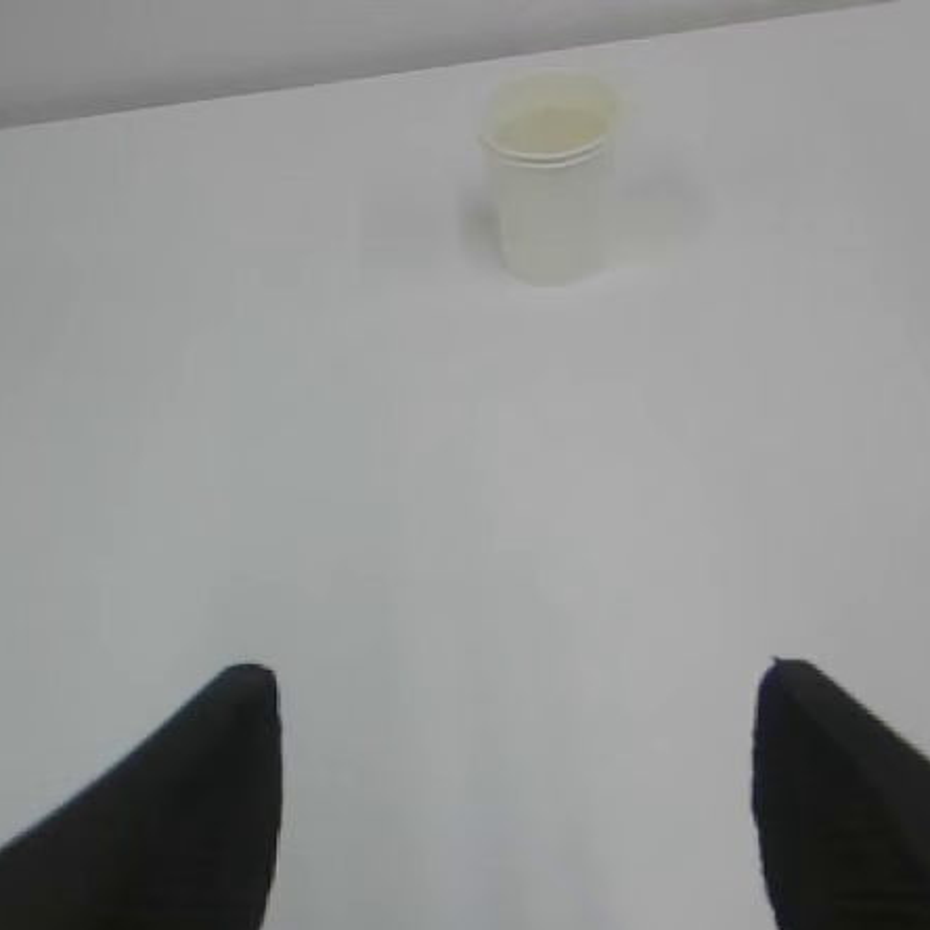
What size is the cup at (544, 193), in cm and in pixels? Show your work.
Physical size ≈ 10.4 cm
Edges: (537, 284), (554, 71)
Apparent size = sqrt((554 - 537)^2 + (284 - 71)^2) = 214 px
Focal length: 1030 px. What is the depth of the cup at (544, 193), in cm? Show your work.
Distance = focal length * physical size / apparent size = 1030 * 10.4 / 214 = 50.1 cm
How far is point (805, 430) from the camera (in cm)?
45.1
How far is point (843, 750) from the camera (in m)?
0.09
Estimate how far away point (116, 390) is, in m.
0.50
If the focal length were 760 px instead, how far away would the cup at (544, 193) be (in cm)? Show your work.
Distance = focal length * physical size / apparent size = 760 * 10.4 / 214 = 36.9 cm
